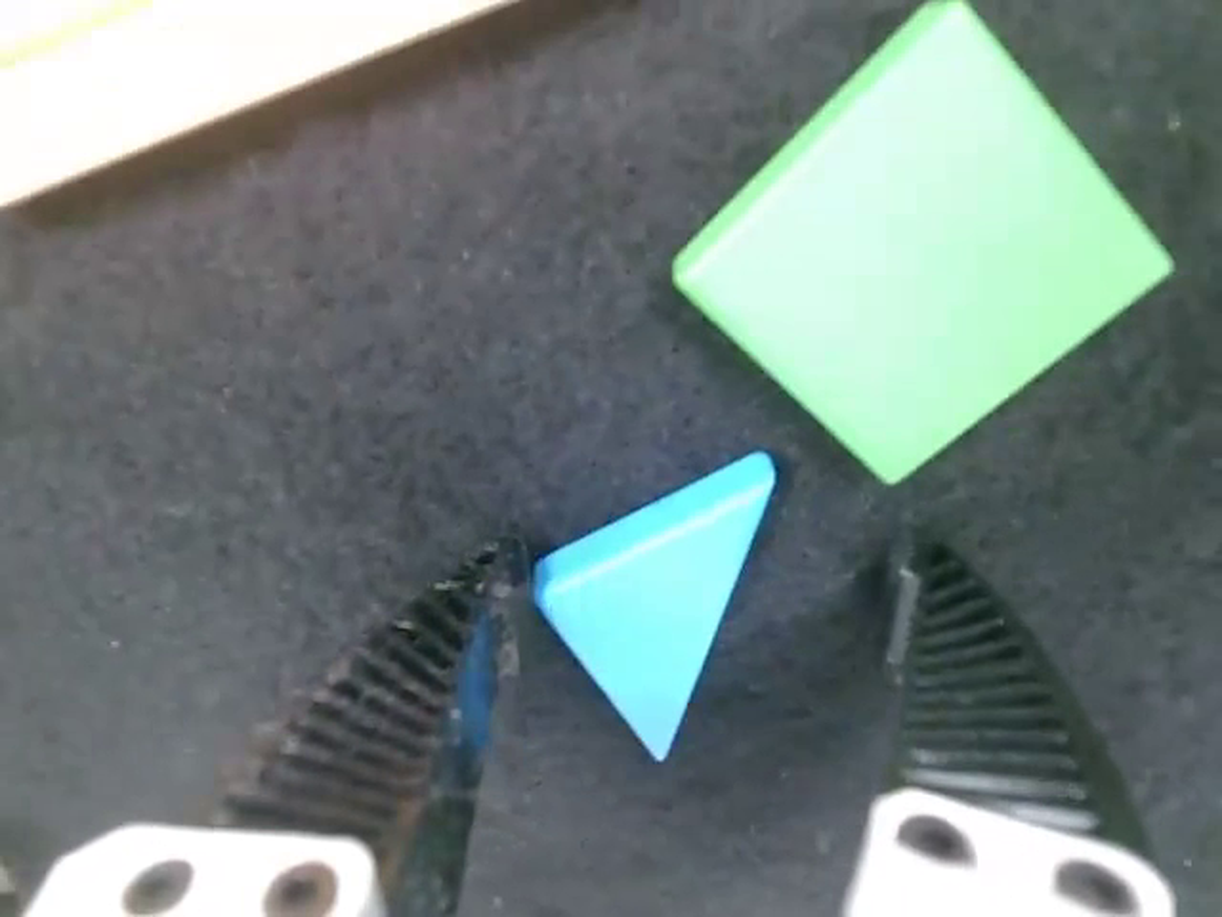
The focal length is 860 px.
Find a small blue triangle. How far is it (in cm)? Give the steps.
Position in the image: (650, 604)
Endpoints: (562, 546), (724, 612)
Span in the image = √((724 − 562)² + (612 − 546)²) = 175 px
True span ≈ 2.3 cm
Distance = focal length × true span ÷ span in the image = 860 × 2.3 ÷ 175 = 11.3 cm
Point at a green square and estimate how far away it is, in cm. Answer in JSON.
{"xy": [927, 342], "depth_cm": 9.3}
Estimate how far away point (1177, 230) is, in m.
0.095
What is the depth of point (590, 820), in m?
0.140
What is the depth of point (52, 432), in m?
0.110
